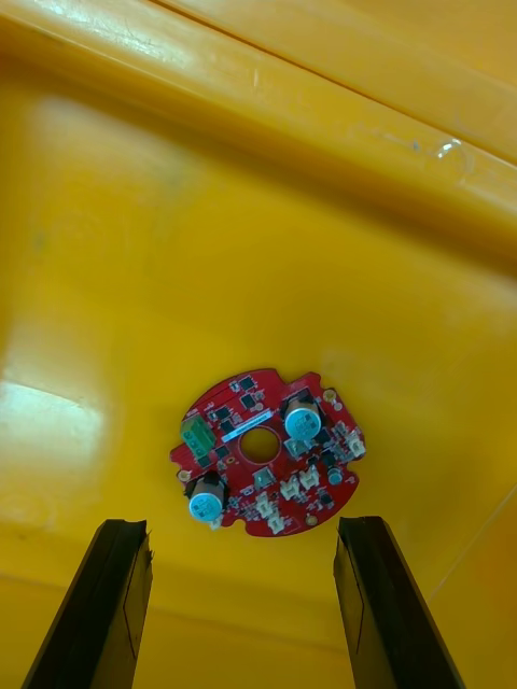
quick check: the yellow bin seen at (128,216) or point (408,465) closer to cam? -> The yellow bin seen at (128,216)
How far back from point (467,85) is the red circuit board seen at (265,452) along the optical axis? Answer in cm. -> 11.0 cm
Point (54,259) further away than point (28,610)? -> No
